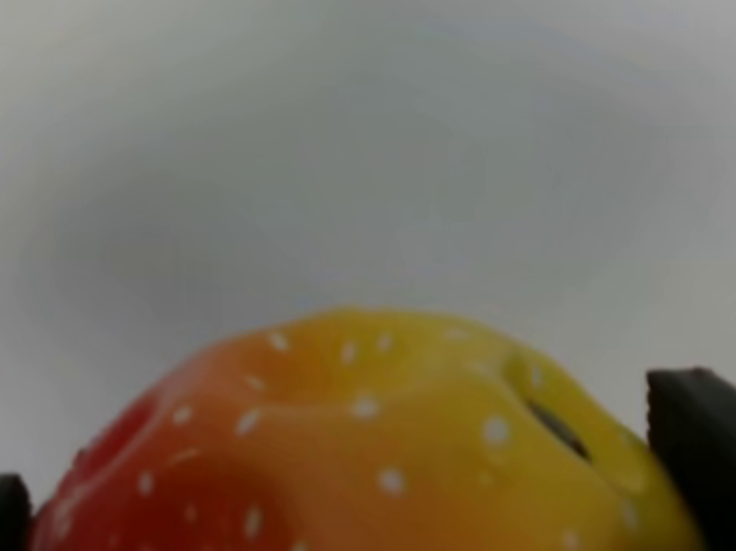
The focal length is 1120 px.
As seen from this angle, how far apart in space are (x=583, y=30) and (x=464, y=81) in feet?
0.091

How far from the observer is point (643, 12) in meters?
0.233

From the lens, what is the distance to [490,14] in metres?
0.232

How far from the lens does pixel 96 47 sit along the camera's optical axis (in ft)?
0.743

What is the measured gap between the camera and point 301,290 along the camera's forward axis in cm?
21.7

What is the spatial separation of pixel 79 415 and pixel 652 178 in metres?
0.120

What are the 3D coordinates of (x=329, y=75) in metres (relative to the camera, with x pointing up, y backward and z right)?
(0.040, -0.227, -0.008)

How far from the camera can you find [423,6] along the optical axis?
23.2 cm

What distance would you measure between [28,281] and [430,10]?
96 millimetres

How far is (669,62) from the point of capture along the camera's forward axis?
23.0 cm

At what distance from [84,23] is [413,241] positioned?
0.261 ft

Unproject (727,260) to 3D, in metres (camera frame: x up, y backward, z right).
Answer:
(0.003, -0.221, 0.071)

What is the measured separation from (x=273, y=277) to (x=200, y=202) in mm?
21

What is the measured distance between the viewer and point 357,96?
0.226 m

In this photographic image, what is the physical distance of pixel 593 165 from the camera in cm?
22.5

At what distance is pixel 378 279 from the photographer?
0.218 metres

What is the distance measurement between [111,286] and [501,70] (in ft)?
0.291

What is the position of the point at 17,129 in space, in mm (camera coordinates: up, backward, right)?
(28, -222, -68)
